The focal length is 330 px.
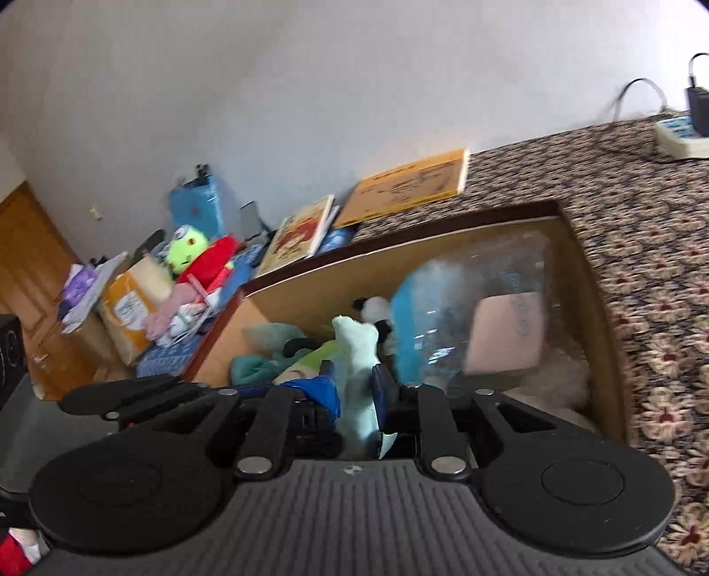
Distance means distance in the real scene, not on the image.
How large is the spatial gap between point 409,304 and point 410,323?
0.047 feet

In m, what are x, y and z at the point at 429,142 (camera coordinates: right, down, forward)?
(0.150, -0.296, 0.614)

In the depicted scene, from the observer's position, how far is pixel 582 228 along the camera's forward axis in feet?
0.988

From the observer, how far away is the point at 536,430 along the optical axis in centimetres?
6.7

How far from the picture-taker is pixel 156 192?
991mm

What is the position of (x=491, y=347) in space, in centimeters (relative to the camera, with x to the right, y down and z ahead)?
(7.7, 3.3, 17.5)

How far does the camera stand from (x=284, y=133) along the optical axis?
703mm

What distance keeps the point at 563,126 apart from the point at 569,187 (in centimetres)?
22.8

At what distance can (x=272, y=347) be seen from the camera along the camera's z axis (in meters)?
0.327

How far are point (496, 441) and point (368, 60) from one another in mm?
665

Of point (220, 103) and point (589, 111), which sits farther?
point (220, 103)

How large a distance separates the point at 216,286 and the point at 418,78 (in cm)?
63.0

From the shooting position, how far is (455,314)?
19.9cm

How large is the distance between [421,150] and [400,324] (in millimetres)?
527

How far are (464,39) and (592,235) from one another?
0.420 meters

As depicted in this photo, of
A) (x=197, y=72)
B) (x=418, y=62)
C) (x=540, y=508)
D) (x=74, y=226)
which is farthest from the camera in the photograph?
(x=74, y=226)

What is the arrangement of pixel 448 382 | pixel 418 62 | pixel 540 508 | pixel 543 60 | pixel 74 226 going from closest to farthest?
pixel 540 508, pixel 448 382, pixel 543 60, pixel 418 62, pixel 74 226

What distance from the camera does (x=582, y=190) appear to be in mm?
344

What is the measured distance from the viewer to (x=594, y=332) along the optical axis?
13.1cm

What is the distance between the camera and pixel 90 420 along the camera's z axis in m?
0.119

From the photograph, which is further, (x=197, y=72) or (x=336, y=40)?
(x=197, y=72)

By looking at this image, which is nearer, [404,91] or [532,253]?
[532,253]

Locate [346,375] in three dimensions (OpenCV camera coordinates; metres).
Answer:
(-0.004, 0.038, 0.141)
